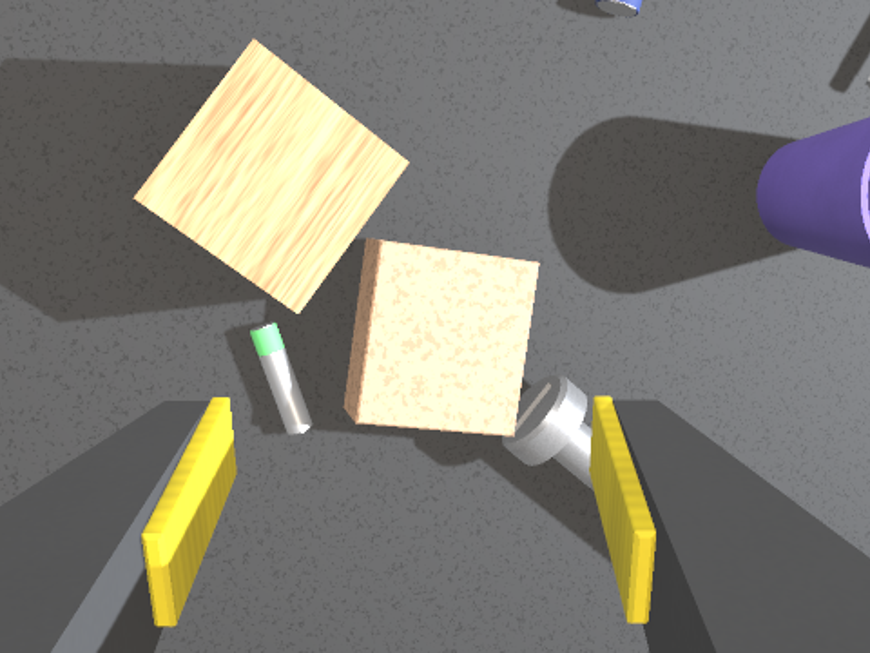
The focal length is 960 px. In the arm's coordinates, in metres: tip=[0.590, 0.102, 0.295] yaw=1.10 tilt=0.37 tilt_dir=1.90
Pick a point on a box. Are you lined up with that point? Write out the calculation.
Box: pixel (439, 338)
Going straight down, the gripper lands at: (272, 291)
Gap right in the image ≈ 0.065 m
Gap up in the image ≈ -0.022 m
Image right, in the arm's axes = (cos(yaw), sin(yaw)) = (cos(1.10), sin(1.10)) = (0.454, 0.891)
Image up, in the arm's axes = (-sin(yaw), cos(yaw)) = (-0.891, 0.454)
Move = gap right × image right + gap up × image up = 0.065 × (0.454, 0.891) + (-0.022) × (-0.891, 0.454) = (0.049, 0.048) m
Goal = tip + move = (0.590, 0.102) + (0.049, 0.048) = (0.639, 0.150) m
Distance to move = √(0.049² + 0.048²) = 0.069 m
Lined up (within 0.02 m)? 0.069 ≥ 0.02, so no
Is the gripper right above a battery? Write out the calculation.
Battery: pixel (281, 378)
Going straight down, the gripper lands at: (272, 291)
Gap right in the image ≈ 0.007 m
Gap up in the image ≈ -0.038 m
Image right, in the arm's axes = (cos(yaw), sin(yaw)) = (cos(1.10), sin(1.10)) = (0.454, 0.891)
Image up, in the arm's axes = (-sin(yaw), cos(yaw)) = (-0.891, 0.454)
Move = gap right × image right + gap up × image up = 0.007 × (0.454, 0.891) + (-0.038) × (-0.891, 0.454) = (0.037, -0.011) m
Goal = tip + move = (0.590, 0.102) + (0.037, -0.011) = (0.627, 0.091) m
Distance to move = √(0.037² + (-0.011)²) = 0.039 m
Lined up (within 0.02 m)? 0.039 ≥ 0.02, so no
